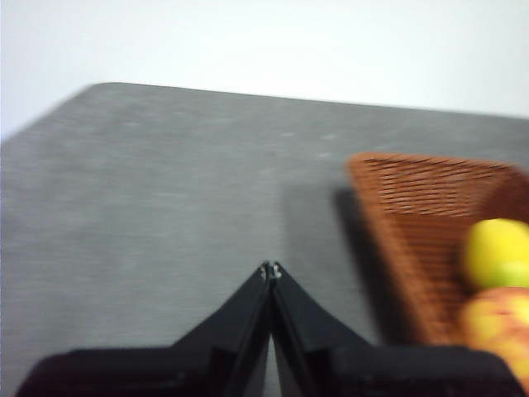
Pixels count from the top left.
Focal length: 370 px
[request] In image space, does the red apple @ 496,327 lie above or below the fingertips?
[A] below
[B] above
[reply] A
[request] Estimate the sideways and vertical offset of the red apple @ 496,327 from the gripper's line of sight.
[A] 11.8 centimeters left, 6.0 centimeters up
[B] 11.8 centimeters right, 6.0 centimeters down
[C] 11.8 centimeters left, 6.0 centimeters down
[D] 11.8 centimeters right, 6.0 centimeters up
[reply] B
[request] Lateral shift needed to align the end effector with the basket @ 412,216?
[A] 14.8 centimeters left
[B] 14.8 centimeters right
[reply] B
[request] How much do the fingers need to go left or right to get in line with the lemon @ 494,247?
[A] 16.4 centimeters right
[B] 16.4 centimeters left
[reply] A
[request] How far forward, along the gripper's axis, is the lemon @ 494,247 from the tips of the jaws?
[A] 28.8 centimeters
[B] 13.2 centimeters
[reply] B
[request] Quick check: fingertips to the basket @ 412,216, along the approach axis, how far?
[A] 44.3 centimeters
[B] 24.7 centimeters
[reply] B
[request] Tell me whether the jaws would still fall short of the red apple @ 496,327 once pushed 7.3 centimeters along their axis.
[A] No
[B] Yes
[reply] A
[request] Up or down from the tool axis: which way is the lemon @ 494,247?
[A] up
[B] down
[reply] B
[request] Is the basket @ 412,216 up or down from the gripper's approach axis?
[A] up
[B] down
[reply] B
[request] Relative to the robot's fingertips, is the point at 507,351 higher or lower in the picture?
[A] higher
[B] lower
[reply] B
